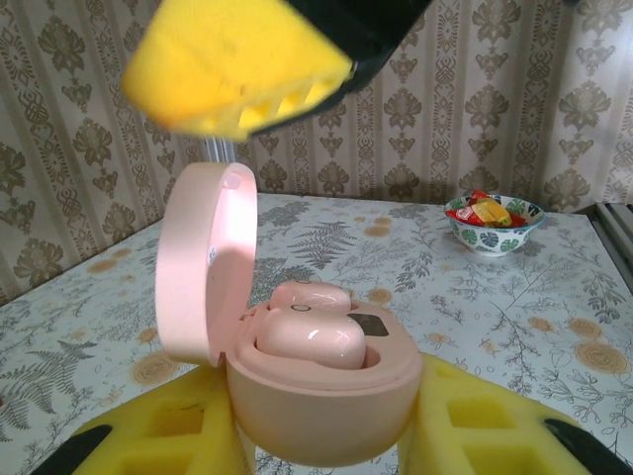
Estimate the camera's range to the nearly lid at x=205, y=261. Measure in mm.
57
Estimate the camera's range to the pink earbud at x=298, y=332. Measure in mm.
69
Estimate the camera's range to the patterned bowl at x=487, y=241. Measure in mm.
475
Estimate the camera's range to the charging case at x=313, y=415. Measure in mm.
60
